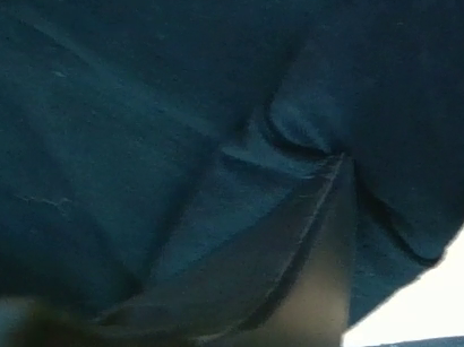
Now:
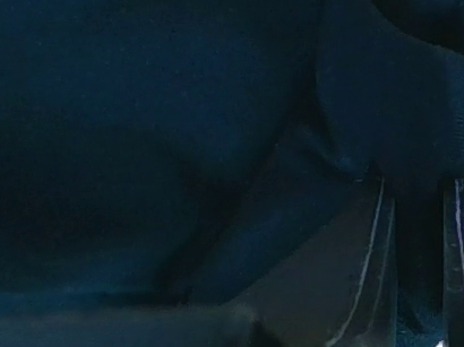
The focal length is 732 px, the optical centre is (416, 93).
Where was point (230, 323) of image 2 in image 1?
on the gripper
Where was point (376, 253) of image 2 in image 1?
on the gripper
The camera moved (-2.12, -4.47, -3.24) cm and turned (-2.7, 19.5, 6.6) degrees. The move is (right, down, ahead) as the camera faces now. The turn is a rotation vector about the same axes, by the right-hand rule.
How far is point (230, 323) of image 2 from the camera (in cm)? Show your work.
Match in image 1: it moves with the camera, so can't triangulate
Estimated depth: about 3.4 cm
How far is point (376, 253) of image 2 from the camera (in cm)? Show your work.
Match in image 1: it moves with the camera, so can't triangulate
Estimated depth: about 9.6 cm
